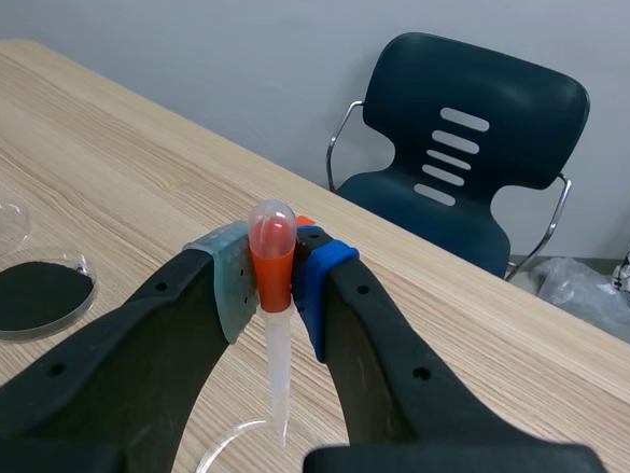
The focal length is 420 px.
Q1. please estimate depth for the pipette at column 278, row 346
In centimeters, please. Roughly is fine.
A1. 13 centimeters

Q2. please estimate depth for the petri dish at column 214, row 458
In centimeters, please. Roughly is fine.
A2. 26 centimeters

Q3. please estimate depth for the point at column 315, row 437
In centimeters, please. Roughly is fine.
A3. 28 centimeters

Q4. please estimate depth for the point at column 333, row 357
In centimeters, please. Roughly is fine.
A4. 10 centimeters

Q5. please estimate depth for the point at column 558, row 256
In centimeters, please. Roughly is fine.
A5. 146 centimeters

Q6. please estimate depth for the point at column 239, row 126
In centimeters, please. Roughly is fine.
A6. 109 centimeters

